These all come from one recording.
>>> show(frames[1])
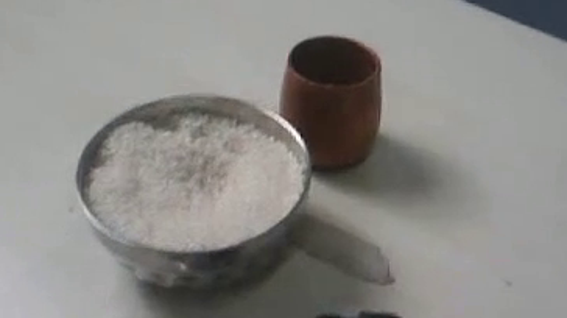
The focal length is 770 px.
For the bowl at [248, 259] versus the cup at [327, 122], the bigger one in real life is the bowl.
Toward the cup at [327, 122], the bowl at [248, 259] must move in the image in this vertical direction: up.
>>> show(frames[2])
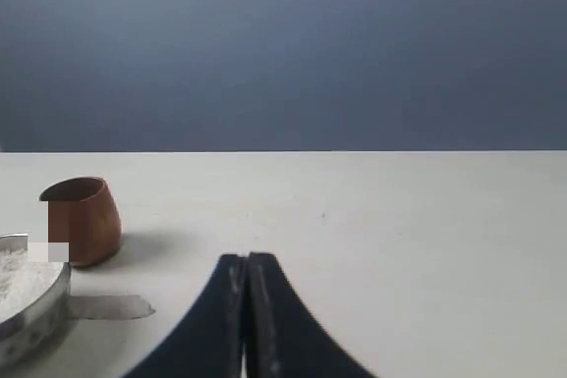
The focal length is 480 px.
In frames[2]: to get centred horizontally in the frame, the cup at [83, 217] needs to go right.
